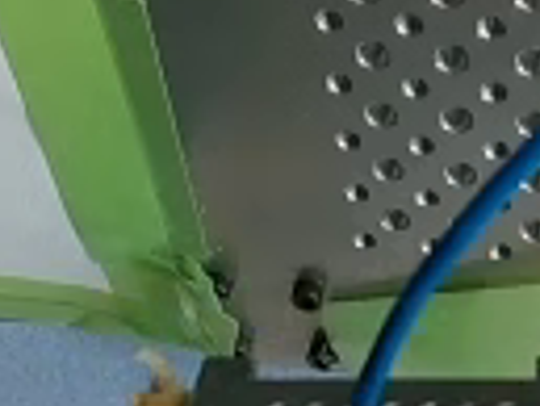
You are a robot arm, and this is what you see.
- camera to the surface at 48,169 distance pls
Roughly is fine.
- 40 centimetres.
- Is the surface at 320,115 farther from the camera than the surface at 148,215, or is it the other way around?
- The surface at 148,215.
- Next, the distance between the surface at 215,127 and the surface at 320,115. Roughly is fine.
- 3 centimetres.
- am i right that the surface at 131,253 is further from camera than the surface at 39,64
- Yes.
- I'd like the distance from the camera to the surface at 215,127. Roughly is fine.
- 36 centimetres.
